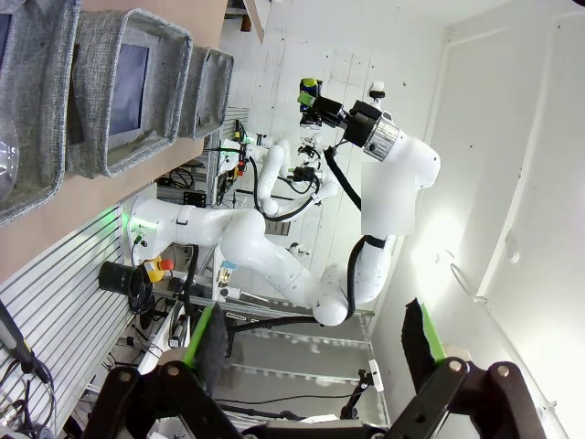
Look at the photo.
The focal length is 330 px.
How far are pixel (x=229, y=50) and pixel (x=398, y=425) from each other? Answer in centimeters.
~372.9 cm.
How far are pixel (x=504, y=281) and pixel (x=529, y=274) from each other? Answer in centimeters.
~25.1 cm.
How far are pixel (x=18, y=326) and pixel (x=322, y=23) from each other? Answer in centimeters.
~358.0 cm.
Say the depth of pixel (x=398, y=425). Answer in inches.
~2.9 in.
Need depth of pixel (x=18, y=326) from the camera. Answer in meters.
~0.430 m.
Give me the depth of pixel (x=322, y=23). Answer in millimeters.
~3055 mm.
